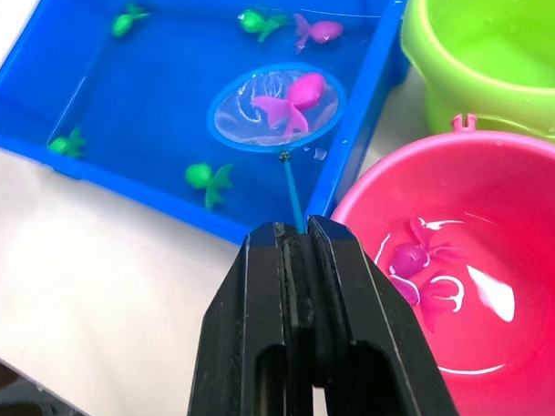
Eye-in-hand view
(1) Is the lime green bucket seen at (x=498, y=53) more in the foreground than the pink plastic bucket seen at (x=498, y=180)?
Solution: No
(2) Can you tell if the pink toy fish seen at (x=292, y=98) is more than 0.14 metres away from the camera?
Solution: Yes
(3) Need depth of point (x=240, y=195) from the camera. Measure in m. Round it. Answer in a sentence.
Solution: Point (x=240, y=195) sits 0.24 metres from the camera.
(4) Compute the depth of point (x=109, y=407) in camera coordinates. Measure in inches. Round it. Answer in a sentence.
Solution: In this image, the depth of point (x=109, y=407) is roughly 9 inches.
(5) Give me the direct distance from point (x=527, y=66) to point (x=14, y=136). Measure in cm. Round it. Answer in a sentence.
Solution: The direct distance between point (x=527, y=66) and point (x=14, y=136) works out to 38 centimetres.
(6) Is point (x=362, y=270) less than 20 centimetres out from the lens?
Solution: Yes
